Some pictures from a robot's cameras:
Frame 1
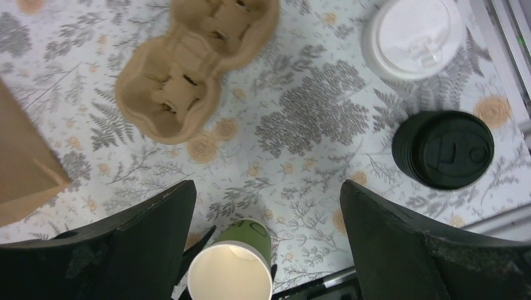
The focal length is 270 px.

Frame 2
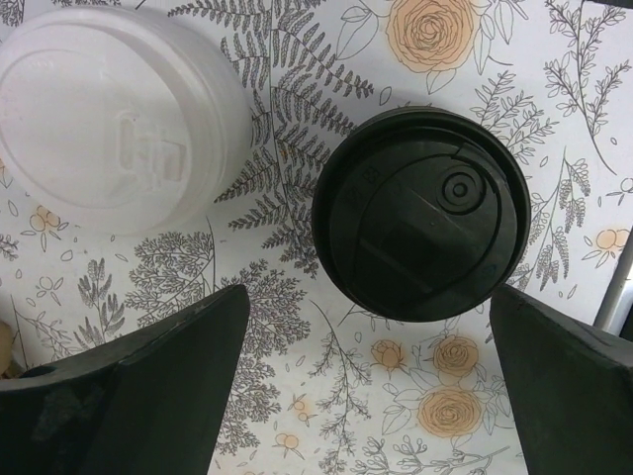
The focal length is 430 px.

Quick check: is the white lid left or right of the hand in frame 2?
left
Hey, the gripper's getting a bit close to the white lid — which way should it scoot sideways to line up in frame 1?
right
